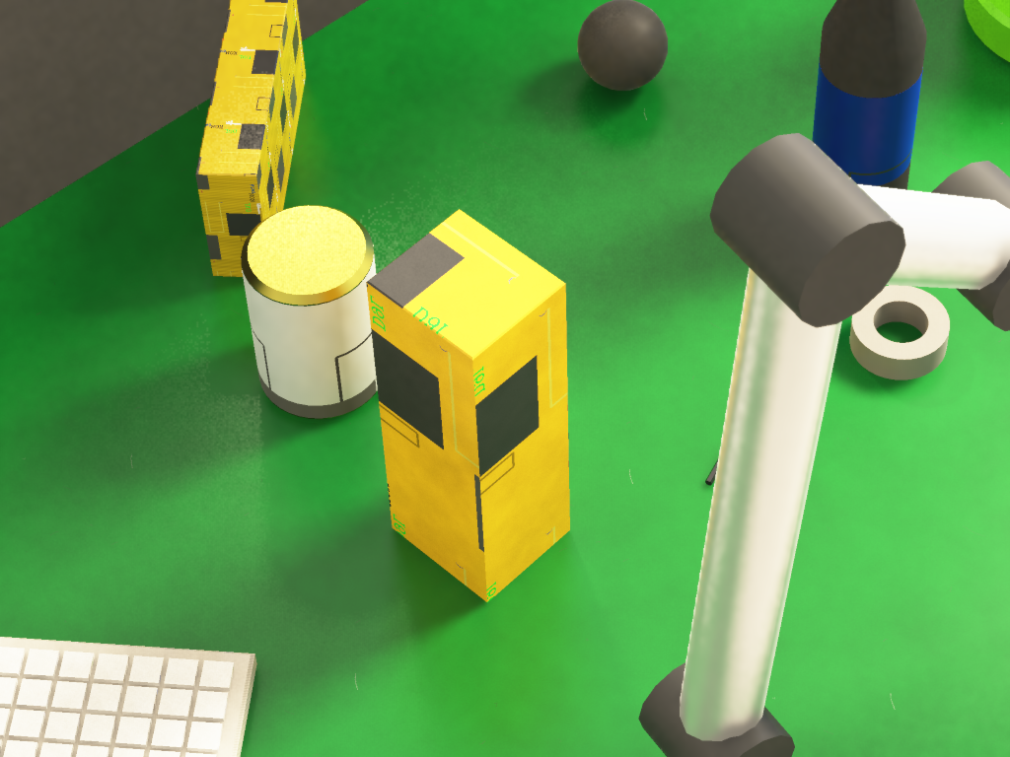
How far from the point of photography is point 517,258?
53.21 inches

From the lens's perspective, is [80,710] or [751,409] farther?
[80,710]

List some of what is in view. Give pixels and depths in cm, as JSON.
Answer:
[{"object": "can", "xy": [311, 309], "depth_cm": 148.0}]

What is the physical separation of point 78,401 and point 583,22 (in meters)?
0.40

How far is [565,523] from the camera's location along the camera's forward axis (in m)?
1.50

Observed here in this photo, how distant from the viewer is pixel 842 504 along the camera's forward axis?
4.961 ft

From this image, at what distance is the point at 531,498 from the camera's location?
144.6 centimetres

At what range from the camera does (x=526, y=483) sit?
143.1 cm

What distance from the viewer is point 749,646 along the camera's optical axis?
1216 millimetres

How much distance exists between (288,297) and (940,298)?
39.9 centimetres

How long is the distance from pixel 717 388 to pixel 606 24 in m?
0.26

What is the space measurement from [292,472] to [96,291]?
0.19 m

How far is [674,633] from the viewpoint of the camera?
4.795ft

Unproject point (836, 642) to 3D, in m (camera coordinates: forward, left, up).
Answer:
(1.455, -0.179, -0.142)

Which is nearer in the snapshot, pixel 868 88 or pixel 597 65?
pixel 868 88

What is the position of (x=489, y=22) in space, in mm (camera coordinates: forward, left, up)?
(1763, 10, 233)

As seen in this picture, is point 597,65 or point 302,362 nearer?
point 302,362

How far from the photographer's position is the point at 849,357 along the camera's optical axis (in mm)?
1578
